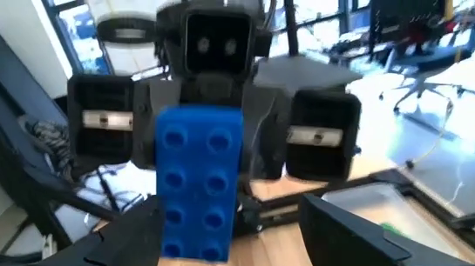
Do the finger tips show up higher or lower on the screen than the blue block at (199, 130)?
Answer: lower
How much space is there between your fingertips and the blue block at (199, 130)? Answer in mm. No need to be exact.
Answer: approximately 32 millimeters
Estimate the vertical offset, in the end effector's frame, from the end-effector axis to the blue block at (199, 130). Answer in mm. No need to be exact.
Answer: up 28 millimeters
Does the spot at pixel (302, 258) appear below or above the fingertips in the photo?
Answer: below
